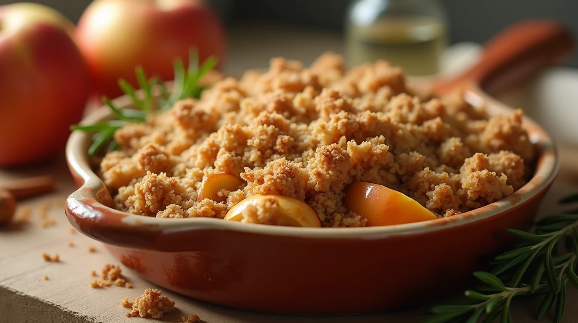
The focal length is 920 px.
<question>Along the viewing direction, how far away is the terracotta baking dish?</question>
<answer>I'd estimate 38.0 cm.</answer>
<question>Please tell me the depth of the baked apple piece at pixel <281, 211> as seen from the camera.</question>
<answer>Looks like 39.5 cm.</answer>
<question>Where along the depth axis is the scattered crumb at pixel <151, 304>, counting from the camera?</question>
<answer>Somewhere near 41.6 cm.</answer>
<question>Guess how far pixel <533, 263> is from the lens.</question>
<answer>Roughly 43.1 cm.</answer>
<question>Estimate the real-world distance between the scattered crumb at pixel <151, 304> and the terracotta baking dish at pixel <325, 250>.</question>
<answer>About 8.9 cm apart.</answer>
